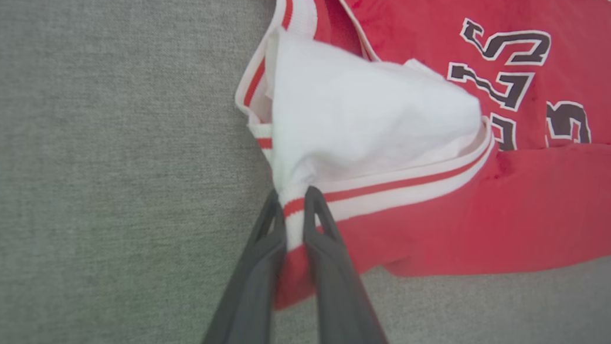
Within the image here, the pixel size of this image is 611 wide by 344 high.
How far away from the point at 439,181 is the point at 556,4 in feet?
0.76

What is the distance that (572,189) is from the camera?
198 millimetres

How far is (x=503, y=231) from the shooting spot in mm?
175

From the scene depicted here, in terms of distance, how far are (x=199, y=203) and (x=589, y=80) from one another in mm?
318

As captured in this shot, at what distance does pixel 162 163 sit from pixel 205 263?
0.05 meters

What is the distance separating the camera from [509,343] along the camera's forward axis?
0.585 feet

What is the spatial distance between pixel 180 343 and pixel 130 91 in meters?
0.11

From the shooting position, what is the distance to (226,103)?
0.465 ft

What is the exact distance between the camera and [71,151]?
4.72 inches

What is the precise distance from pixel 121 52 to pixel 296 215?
11.6 centimetres

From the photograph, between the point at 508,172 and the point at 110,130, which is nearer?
the point at 110,130

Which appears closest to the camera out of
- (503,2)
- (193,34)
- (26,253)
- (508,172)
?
(26,253)

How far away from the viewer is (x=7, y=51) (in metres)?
0.12

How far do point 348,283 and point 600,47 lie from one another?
0.34m

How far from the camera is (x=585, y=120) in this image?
0.718 feet

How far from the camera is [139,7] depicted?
13.9cm

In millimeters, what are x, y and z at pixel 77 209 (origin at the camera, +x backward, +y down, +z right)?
(-117, 16, -94)

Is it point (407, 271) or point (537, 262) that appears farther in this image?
point (537, 262)

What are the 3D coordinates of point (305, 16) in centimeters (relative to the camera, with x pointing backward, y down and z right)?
(-14.3, -7.8, 0.0)

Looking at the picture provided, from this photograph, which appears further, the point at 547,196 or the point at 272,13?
the point at 547,196

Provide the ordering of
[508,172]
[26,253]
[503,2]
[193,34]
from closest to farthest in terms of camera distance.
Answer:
[26,253] → [193,34] → [508,172] → [503,2]

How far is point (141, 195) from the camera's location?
12.5 centimetres

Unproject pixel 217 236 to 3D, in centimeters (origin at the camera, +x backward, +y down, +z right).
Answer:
(-13.1, 2.9, -4.0)
